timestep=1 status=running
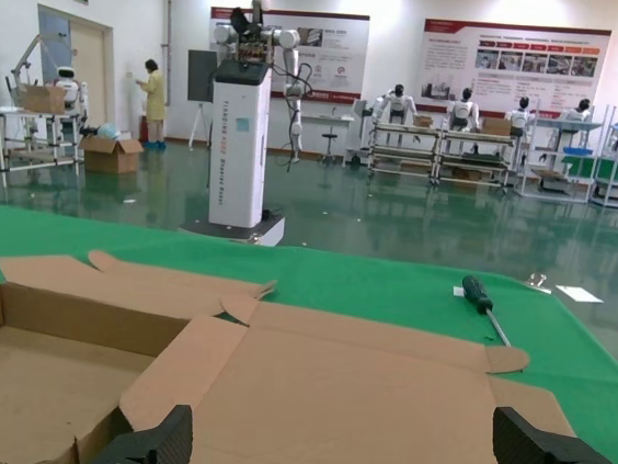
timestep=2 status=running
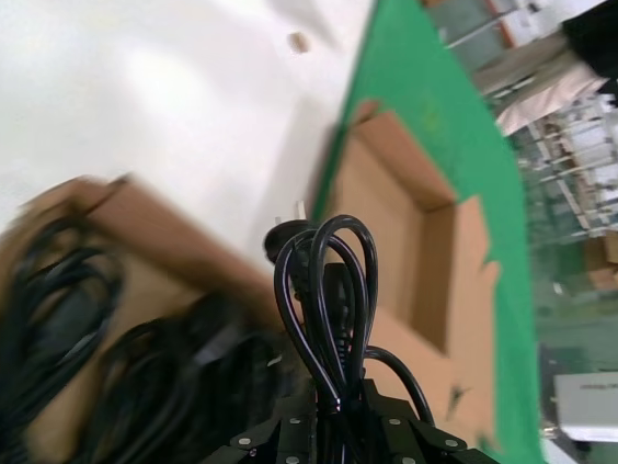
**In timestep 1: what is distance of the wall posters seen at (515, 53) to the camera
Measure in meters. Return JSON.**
{"answer_m": 6.05}

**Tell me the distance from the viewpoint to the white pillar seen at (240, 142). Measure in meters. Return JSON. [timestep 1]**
{"answer_m": 2.47}

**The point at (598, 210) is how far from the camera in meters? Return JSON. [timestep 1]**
{"answer_m": 5.33}

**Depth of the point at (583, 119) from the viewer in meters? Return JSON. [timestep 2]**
{"answer_m": 4.29}

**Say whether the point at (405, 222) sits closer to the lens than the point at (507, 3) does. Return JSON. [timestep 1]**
{"answer": true}

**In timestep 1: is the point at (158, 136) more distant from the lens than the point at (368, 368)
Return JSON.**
{"answer": true}

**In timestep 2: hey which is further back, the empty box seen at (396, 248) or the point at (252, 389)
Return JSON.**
{"answer": "empty box seen at (396, 248)"}

